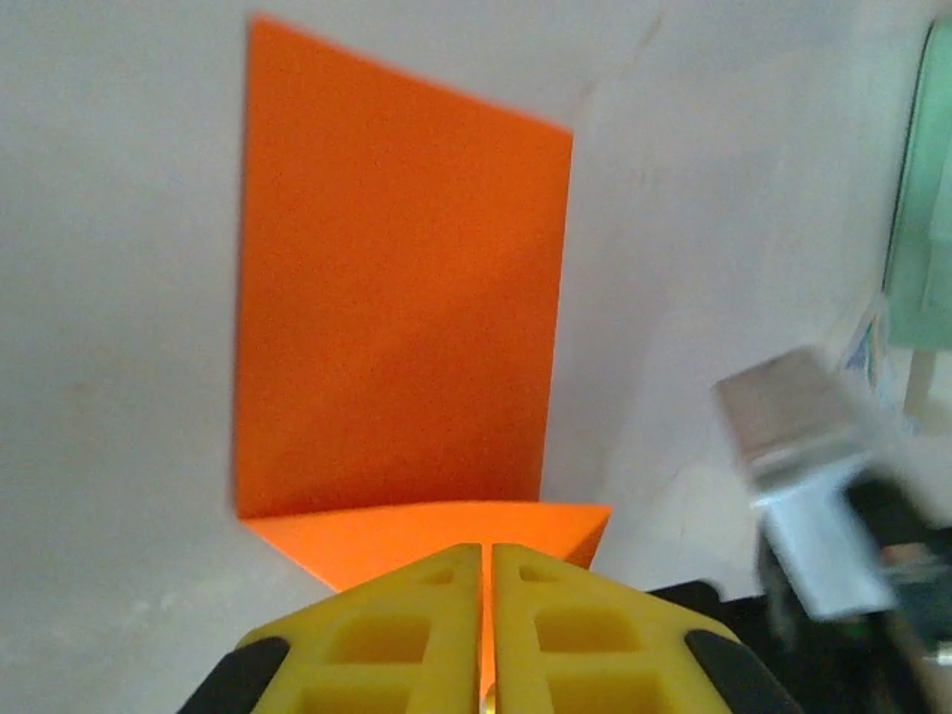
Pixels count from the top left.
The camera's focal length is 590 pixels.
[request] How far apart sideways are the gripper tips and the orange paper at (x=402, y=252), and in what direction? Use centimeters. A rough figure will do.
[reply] left: 2
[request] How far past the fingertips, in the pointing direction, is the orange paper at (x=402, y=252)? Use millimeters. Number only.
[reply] 72
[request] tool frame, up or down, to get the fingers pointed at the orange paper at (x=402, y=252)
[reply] up
